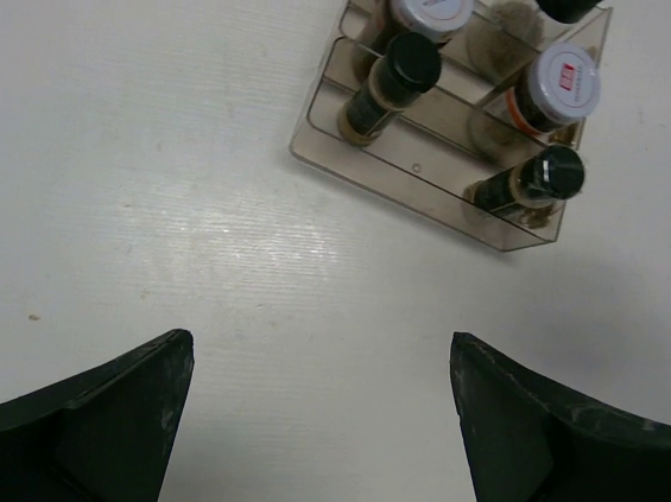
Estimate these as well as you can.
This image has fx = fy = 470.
distance from camera to the white red-labelled lid located at (564, 80) - 0.358m.
required jaw opening for the white red-labelled lid located at (564, 80) - 0.061m.
the white-lidded jar located at (437, 20) depth estimate - 0.327m.
